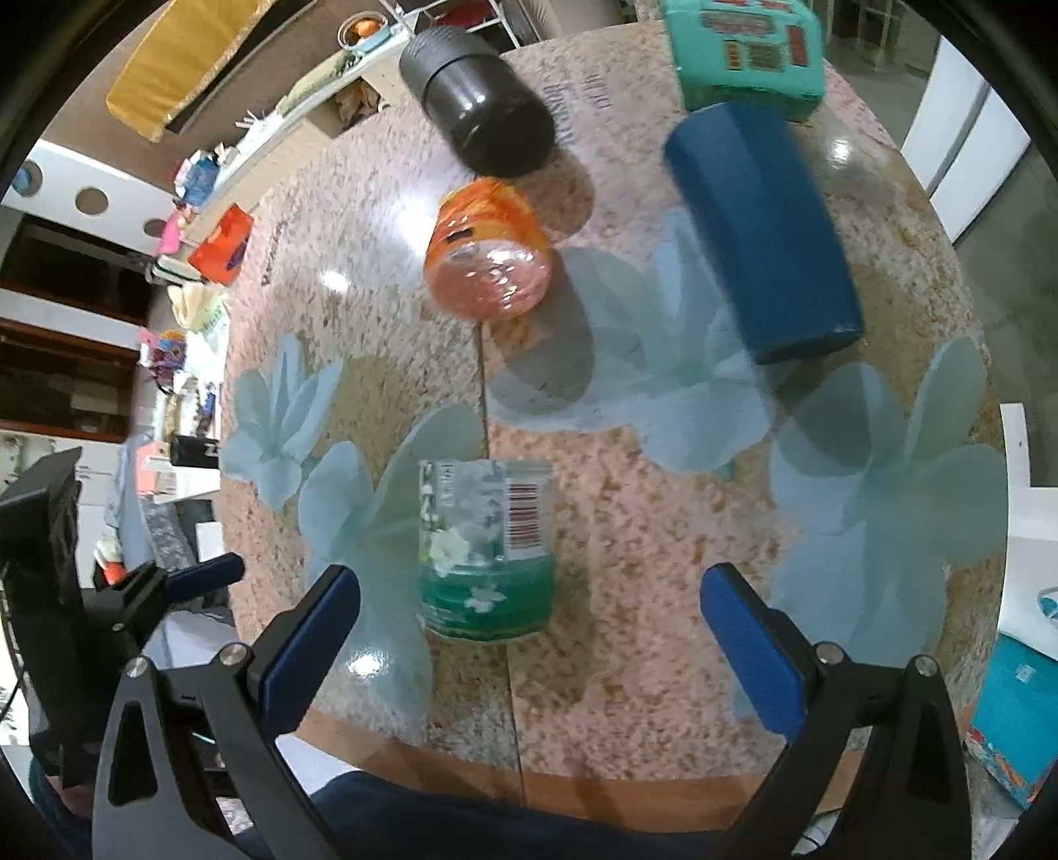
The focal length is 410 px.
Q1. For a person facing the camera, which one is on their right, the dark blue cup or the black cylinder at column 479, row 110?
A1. The black cylinder

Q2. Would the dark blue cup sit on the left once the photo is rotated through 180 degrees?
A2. Yes

